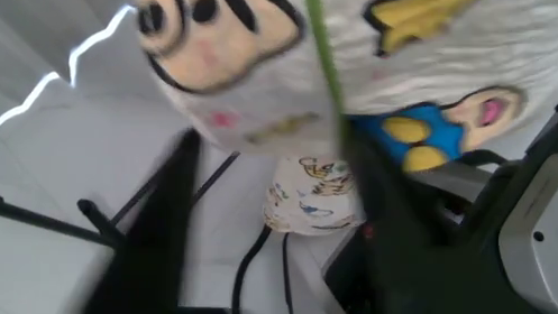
(1) how far away is the surface at column 314, row 286 from the camera in this shot
Solution: 0.71 m
(2) Could you estimate how far the surface at column 18, row 138 is from the camera?
Solution: 1.17 m
(3) Find the distance between the surface at column 129, row 39 and the surface at column 65, row 101.
Solution: 0.32 m
(4) Range to the surface at column 42, row 107?
Solution: 1.21 m
(5) Give me the depth of the surface at column 129, row 39.
Solution: 1.30 m
(6) Checking: how far is the surface at column 85, row 33 from my camera right now?
Solution: 1.28 m
(7) Give me the range from the camera to the surface at column 137, row 99.
Solution: 1.21 m
(8) The surface at column 65, row 101 — depth?
Solution: 1.22 m
